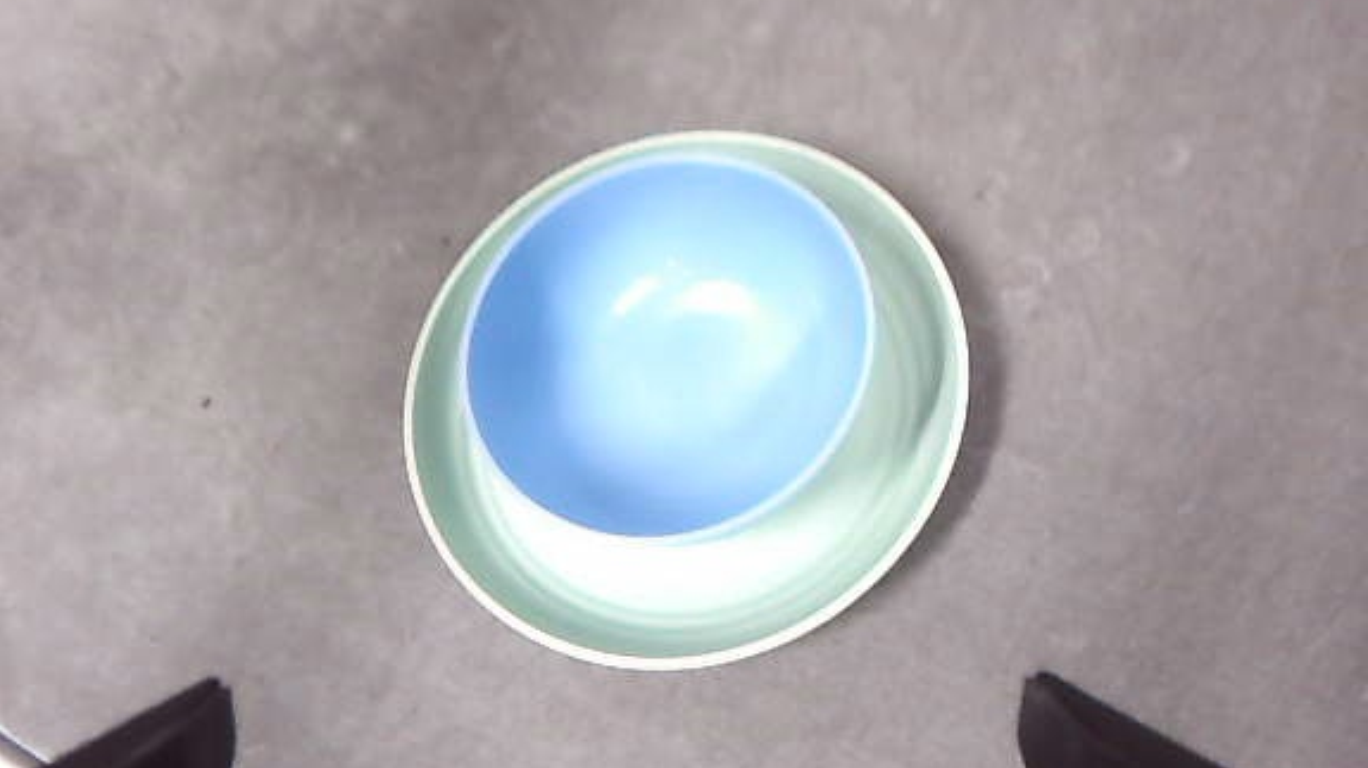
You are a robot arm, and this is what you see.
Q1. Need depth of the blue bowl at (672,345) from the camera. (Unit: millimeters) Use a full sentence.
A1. In this image, the depth of the blue bowl at (672,345) is roughly 405 millimeters.

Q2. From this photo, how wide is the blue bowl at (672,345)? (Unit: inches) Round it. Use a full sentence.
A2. The blue bowl at (672,345) has a width of 5 inches.

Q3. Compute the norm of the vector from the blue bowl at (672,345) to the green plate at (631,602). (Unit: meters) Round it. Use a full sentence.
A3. As the crow flies, the blue bowl at (672,345) to the green plate at (631,602) is 0.10 meters.

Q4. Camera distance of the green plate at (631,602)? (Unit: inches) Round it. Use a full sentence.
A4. In camera coordinates, the green plate at (631,602) has a depth of 15 inches.

